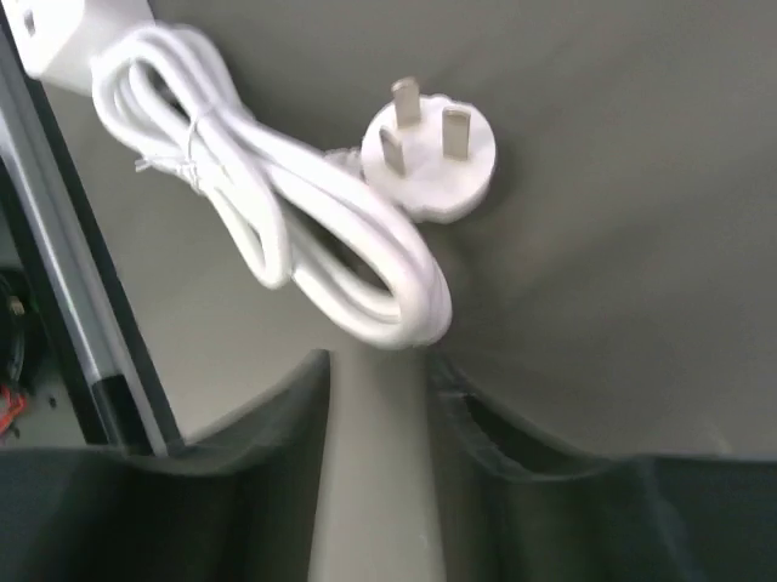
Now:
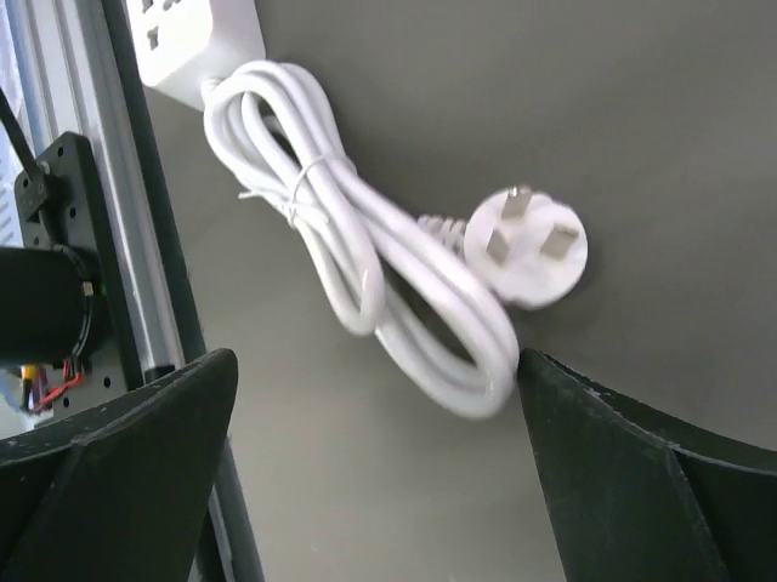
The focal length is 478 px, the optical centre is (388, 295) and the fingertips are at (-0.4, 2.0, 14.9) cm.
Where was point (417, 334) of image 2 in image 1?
[333, 272]
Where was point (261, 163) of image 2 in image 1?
[156, 130]
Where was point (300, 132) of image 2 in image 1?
[188, 89]
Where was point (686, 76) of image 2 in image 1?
out of view
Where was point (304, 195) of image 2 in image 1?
[199, 152]
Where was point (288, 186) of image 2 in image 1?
[181, 146]
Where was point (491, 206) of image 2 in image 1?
[386, 118]
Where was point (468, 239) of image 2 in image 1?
[365, 155]
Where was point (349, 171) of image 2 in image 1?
[242, 118]
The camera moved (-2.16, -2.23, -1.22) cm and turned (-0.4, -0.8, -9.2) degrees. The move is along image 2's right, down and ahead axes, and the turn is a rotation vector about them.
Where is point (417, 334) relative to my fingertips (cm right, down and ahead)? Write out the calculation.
In image 1: (333, 272)
Lens distortion: small
Without the rotation = (333, 272) rotated by (0.4, 0.8, 9.2) degrees = (344, 261)
Parallax in x = 344 − 417 = -73 px
Pixels from centre = 344 − 388 = -44 px
Depth = (focal length × move right − pixels from centre × move ahead) / parallax = (478 × (-2.16) − (-44) × (-1.22)) / (-73) = (-1032.48 − 53.68) / (-73) = -1086.16 / (-73) = 14.9 cm
Right of the camera = (x − centre x) × depth / focal length = (417 − 388) × 14.9 / 478 = 0.9 cm
Down from the camera = (y − centre y) × depth / focal length = (334 − 295) × 14.9 / 478 = 1.2 cm
Offset = (right, down, depth) − fingertips = (0.9, 1.2, 14.9) − (-0.4, 2.0, 14.9) = (1.3, -0.8, 0.0) cm
Between the fingers? maybe
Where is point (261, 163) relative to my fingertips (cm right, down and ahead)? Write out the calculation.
In image 1: (156, 130)
Lens distortion: small
Without the rotation = (156, 130) rotated by (0.4, 0.8, 9.2) degrees = (193, 93)
Parallax in y = 93 − 163 = -70 px
Pixels from centre = 93 − 295 = -202 px
Depth = (focal length × move down − pixels from centre × move ahead) / parallax = (478 × (-2.23) − (-202) × (-1.22)) / (-70) = (-1065.94 − 246.44) / (-70) = -1312.38 / (-70) = 18.7 cm
Right of the camera = (x − centre x) × depth / focal length = (261 − 388) × 18.7 / 478 = -5.0 cm
Down from the camera = (y − centre y) × depth / focal length = (163 − 295) × 18.7 / 478 = -5.2 cm
Offset = (right, down, depth) − fingertips = (-5.0, -5.2, 18.7) − (-0.4, 2.0, 14.9) = (-4.6, -7.2, 3.8) cm
Between the fingers? no
